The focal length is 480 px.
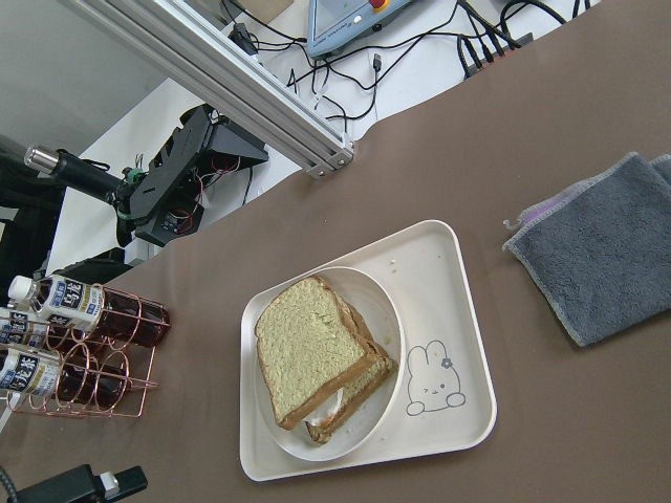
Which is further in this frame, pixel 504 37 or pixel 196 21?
pixel 504 37

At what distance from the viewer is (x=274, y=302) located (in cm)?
55.4

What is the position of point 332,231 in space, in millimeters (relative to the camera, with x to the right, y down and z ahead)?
(-5, -23, 599)

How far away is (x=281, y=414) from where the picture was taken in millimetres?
469

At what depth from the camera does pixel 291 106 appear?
53.3 cm

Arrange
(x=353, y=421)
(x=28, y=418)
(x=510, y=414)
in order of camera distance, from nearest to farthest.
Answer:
(x=510, y=414), (x=353, y=421), (x=28, y=418)

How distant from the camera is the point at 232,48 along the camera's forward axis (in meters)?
0.480

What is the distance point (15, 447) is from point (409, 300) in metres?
0.918

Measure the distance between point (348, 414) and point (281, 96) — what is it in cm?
34.0

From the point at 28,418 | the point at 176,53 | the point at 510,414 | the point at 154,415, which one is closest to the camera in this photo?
the point at 510,414

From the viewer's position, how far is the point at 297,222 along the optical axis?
64.5 centimetres

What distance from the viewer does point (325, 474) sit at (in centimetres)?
49.2

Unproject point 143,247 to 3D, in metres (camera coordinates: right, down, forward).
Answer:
(-0.409, -0.005, 1.024)

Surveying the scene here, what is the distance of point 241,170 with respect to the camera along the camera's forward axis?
37.76 inches

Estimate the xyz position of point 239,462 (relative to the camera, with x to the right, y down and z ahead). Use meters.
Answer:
(-0.114, 0.250, 0.570)

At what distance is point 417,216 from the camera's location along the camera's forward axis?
524mm

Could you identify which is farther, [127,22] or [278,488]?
[278,488]

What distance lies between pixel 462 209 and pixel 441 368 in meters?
0.160

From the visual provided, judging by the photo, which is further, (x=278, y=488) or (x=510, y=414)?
(x=278, y=488)

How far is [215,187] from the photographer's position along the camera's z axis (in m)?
1.004

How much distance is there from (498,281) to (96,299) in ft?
1.718

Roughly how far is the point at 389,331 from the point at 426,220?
0.121 m

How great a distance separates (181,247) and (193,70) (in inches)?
15.24
